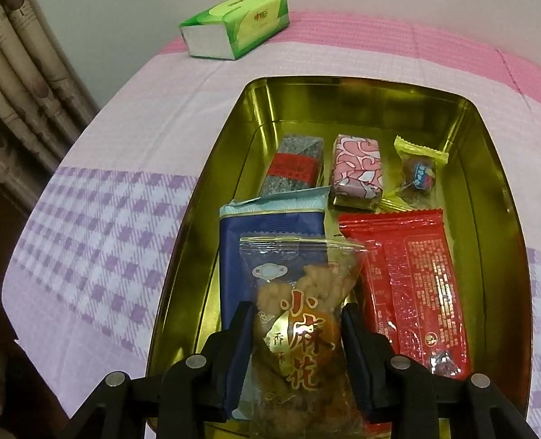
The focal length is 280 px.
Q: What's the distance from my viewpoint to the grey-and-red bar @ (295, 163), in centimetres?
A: Roughly 16.0 cm
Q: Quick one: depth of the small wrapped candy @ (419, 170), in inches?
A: Roughly 6.2 in
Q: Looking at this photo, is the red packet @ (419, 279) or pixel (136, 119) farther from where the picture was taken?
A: Pixel (136, 119)
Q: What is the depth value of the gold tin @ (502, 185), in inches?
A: Roughly 4.7 in
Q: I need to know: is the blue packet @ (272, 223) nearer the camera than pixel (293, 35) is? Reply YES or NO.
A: YES
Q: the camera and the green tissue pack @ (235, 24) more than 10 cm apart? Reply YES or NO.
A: YES
